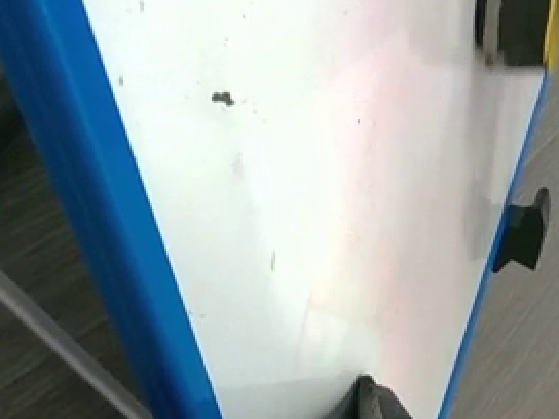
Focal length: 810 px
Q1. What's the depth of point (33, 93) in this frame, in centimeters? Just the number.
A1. 6.6

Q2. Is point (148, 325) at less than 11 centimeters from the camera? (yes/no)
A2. Yes

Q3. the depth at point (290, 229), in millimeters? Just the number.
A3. 109

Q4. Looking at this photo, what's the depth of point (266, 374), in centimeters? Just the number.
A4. 10.6

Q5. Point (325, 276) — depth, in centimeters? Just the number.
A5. 12.3

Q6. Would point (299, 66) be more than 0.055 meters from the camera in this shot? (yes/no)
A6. Yes

